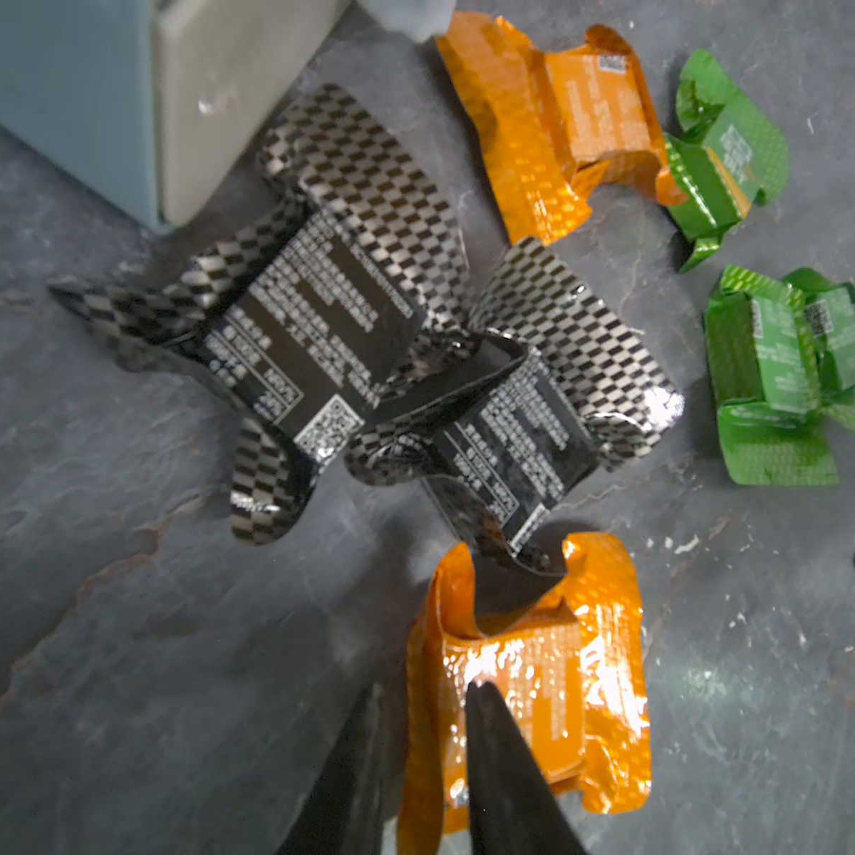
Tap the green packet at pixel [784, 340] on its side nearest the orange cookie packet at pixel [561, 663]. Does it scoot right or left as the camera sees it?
Right
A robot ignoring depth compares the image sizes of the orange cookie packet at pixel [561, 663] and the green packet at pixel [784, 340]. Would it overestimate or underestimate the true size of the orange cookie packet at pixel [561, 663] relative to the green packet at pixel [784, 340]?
Overestimate
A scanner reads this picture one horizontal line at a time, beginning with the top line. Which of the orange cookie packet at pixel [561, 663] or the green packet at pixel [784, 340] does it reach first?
The green packet
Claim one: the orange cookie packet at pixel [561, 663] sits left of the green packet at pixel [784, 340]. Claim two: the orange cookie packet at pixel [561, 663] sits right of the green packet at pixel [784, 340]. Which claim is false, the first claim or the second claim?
The second claim
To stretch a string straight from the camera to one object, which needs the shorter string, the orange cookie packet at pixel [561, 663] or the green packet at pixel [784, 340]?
The orange cookie packet
